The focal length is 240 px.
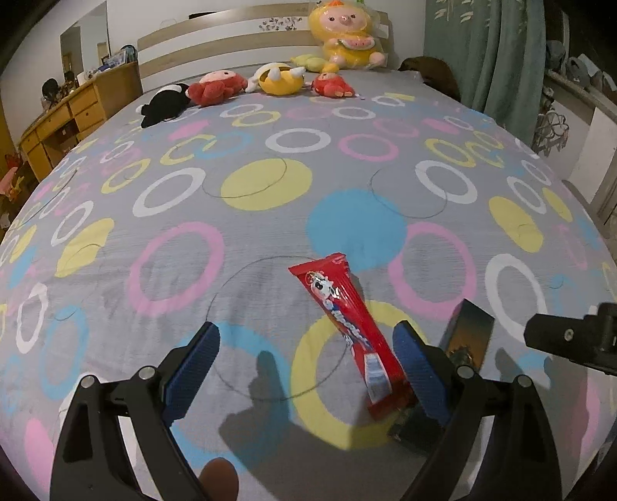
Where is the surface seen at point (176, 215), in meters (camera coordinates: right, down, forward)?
(-0.146, -0.049, 0.234)

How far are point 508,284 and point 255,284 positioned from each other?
0.247 m

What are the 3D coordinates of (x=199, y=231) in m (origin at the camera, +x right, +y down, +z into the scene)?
(-0.106, -0.028, 0.217)

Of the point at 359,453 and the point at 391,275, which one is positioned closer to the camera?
the point at 359,453

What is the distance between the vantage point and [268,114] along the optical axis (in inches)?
17.51

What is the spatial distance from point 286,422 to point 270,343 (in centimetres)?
5.5

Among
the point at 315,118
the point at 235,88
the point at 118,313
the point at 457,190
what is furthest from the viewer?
the point at 235,88

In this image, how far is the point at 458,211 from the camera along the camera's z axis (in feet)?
0.794

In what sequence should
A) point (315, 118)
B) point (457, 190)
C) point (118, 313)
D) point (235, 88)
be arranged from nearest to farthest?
point (118, 313) → point (457, 190) → point (315, 118) → point (235, 88)

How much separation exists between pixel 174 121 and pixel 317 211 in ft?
1.830

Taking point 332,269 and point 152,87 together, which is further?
point 152,87

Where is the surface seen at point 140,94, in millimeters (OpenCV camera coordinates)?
(-1233, -1224, 1104)

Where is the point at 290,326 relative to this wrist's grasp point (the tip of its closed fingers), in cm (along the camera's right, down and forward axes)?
(-1.1, 1.1, 3.0)

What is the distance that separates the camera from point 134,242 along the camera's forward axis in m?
0.210

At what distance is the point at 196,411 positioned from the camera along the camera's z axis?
11.9 cm

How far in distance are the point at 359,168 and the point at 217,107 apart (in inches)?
19.69

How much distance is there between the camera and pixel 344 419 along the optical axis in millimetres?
120

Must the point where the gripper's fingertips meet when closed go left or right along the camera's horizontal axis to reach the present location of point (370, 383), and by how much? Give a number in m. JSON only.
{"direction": "right", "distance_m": 0.039}

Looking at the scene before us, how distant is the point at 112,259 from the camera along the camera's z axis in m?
0.195

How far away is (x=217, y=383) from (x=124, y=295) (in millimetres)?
125

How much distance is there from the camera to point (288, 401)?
12.8 centimetres

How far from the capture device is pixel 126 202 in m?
0.261

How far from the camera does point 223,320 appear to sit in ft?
0.528

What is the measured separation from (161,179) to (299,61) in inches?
42.52

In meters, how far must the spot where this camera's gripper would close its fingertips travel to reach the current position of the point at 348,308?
0.026

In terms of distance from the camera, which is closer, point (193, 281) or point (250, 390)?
point (250, 390)

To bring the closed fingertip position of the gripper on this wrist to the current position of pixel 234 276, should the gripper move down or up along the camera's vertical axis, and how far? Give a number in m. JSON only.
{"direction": "up", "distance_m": 0.021}
